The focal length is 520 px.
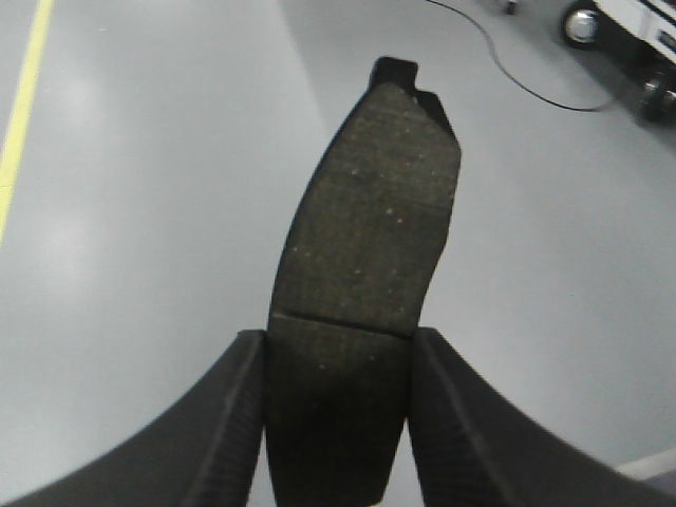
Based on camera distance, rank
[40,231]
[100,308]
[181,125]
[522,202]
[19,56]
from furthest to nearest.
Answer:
[19,56] > [181,125] > [522,202] > [40,231] > [100,308]

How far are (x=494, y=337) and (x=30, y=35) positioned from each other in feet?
7.021

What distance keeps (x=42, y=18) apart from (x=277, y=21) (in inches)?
39.19

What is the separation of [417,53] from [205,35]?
0.876 meters

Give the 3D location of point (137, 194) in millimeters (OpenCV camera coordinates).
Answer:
(-586, -126, 1537)

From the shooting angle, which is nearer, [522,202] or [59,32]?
[522,202]

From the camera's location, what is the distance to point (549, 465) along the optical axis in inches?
2.80

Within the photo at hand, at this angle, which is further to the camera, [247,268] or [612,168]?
[612,168]

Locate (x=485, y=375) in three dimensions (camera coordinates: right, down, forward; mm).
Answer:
(330, 309, 1176)

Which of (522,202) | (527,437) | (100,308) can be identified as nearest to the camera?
(527,437)

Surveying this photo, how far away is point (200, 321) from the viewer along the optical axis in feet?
4.106

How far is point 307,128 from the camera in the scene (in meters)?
1.775

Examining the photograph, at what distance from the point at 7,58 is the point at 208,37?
2.496 ft

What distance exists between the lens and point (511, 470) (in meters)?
0.069

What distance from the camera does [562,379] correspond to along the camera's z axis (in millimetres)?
1183

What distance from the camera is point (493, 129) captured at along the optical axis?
181.4 cm

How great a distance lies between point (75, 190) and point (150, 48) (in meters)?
0.825

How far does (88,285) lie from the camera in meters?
1.318

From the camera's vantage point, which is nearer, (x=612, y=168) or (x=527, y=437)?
(x=527, y=437)

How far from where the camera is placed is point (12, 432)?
42.13 inches

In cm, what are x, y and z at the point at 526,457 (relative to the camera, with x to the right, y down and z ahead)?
(2.6, 3.0, 7.3)

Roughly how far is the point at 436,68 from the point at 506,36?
0.424m

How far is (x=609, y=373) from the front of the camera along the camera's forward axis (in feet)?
3.921
